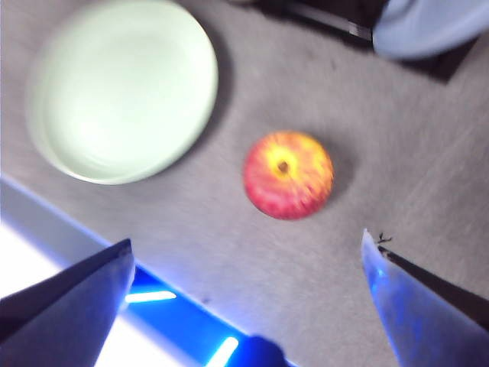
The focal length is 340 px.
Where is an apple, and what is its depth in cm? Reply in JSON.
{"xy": [288, 174], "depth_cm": 26.9}
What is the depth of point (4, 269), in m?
0.37
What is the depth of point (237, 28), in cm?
36.4
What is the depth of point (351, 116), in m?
0.32
